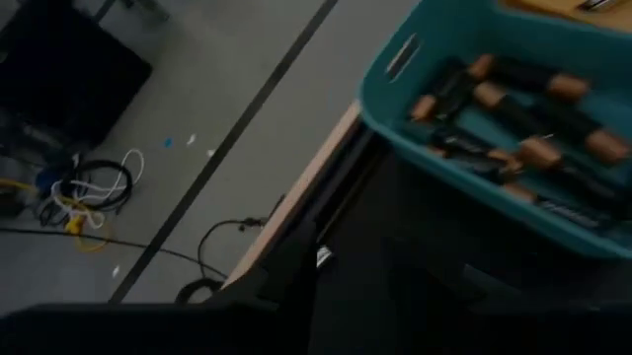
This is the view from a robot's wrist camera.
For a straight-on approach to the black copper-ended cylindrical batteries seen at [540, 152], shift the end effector 10.6 cm right and 1.3 cm up.
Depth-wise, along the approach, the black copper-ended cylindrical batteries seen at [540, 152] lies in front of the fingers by 6.5 cm.
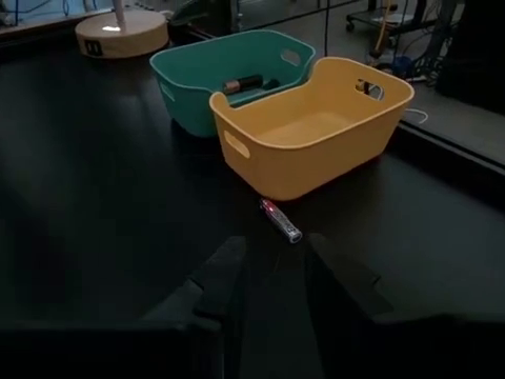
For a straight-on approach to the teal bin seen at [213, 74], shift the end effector 3.8 cm left and 4.3 cm up.
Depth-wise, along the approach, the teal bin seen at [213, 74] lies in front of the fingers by 32.4 cm.
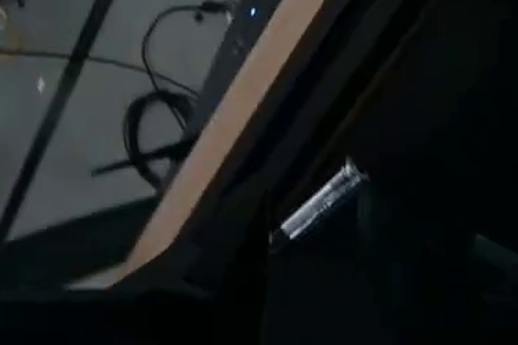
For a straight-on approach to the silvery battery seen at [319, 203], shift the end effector 0.5 cm right and 1.7 cm down.
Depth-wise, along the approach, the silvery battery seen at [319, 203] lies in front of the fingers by 2.5 cm.
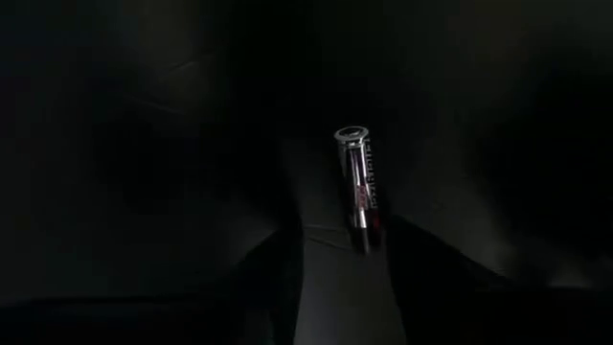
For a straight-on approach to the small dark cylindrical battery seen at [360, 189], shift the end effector 0.6 cm right and 1.7 cm up.
